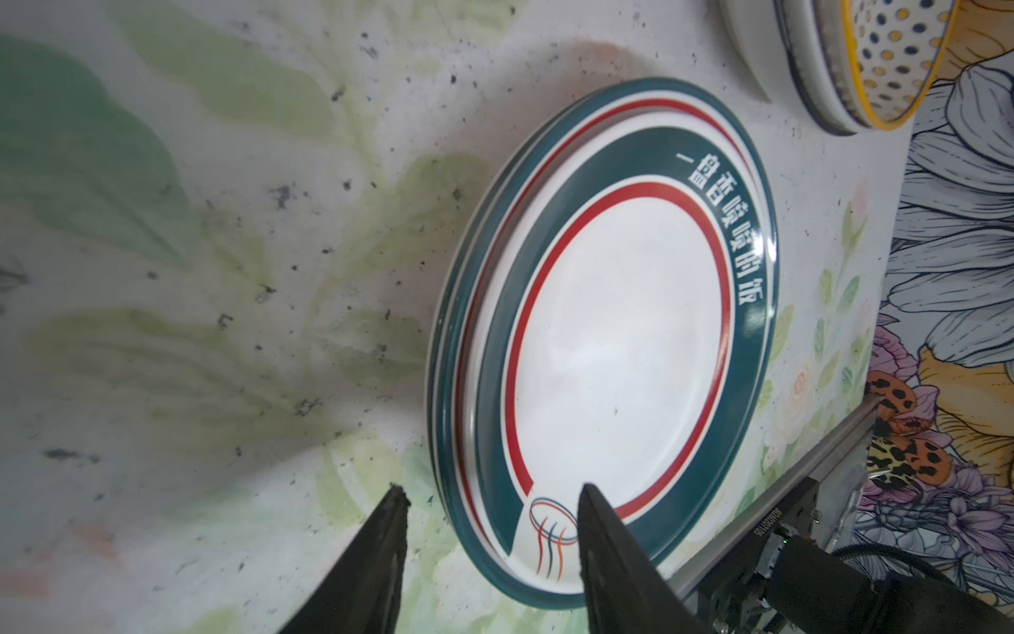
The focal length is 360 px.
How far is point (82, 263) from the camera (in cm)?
8.0
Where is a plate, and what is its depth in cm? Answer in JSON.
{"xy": [589, 322], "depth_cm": 14.4}
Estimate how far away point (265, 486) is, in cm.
10.6
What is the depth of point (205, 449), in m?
0.097
